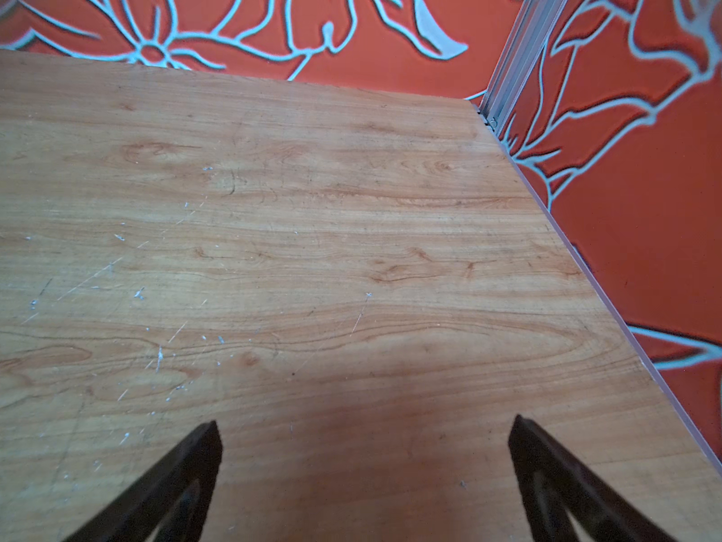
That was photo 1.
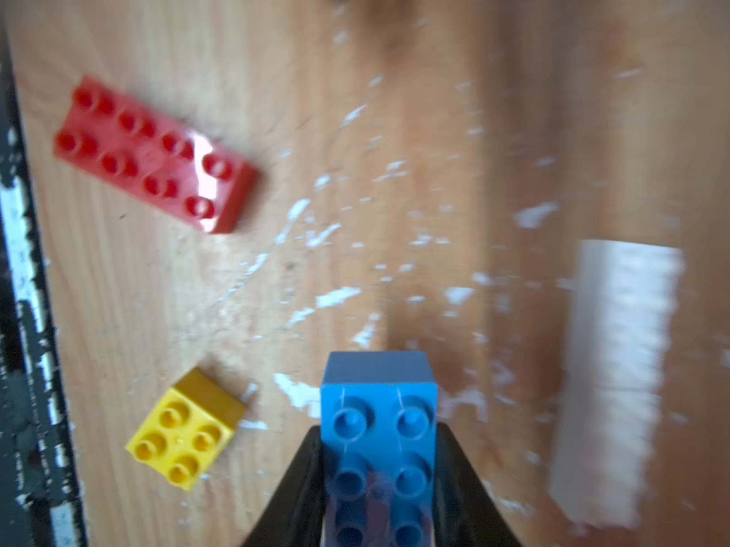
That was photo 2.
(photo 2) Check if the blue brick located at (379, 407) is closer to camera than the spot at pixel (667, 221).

yep

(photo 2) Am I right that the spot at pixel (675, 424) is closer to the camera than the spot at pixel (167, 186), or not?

nope

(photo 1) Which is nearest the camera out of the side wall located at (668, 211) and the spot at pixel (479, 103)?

the side wall located at (668, 211)

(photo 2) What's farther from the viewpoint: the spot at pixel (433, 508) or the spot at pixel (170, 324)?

the spot at pixel (170, 324)

